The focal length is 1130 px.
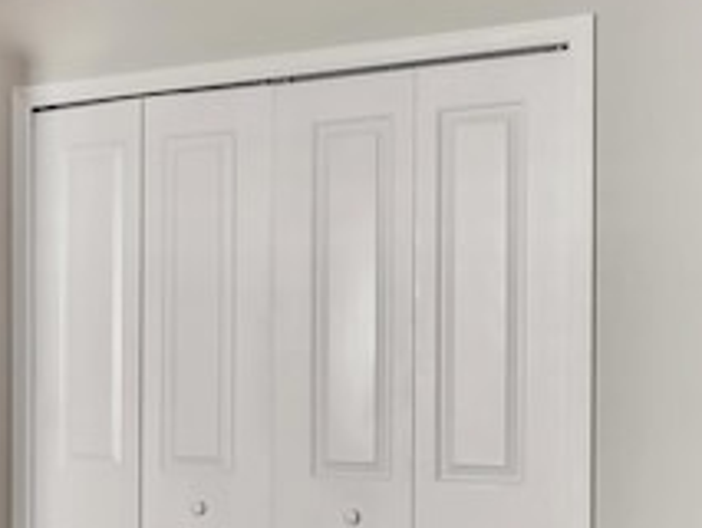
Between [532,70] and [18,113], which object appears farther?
[18,113]

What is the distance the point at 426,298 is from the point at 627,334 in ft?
1.51

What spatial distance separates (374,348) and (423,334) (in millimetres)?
125

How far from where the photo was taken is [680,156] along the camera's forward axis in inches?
98.5

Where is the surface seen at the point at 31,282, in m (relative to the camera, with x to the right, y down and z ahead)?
(-0.89, 0.05, 3.07)

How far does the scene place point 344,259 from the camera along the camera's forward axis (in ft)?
9.01

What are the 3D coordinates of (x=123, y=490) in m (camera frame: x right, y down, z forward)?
(-0.61, 0.60, 2.93)

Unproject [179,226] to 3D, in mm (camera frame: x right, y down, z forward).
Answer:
(-450, -98, 2904)

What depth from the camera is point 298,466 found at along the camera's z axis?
9.03 ft

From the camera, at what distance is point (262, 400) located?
279 cm

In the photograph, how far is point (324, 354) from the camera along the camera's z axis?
9.00 ft

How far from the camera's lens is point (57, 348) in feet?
9.91

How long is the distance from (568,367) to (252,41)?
113cm

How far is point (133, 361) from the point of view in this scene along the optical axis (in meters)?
2.93

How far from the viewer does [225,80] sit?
287 cm

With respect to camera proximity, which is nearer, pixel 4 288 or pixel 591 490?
pixel 591 490

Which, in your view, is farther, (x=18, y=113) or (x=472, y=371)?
(x=18, y=113)

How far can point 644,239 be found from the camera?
2.52 metres

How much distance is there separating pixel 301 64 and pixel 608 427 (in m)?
1.13

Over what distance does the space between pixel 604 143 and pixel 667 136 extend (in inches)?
5.1

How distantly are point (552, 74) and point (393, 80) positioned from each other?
0.37 meters
